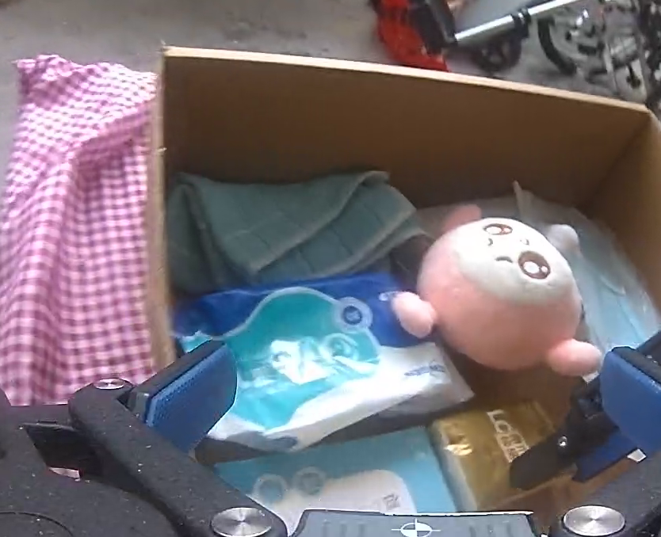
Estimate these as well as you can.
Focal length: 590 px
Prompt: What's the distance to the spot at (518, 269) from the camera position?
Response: around 30.1 cm

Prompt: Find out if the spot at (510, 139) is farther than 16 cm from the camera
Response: yep

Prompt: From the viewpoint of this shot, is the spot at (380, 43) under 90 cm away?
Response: nope

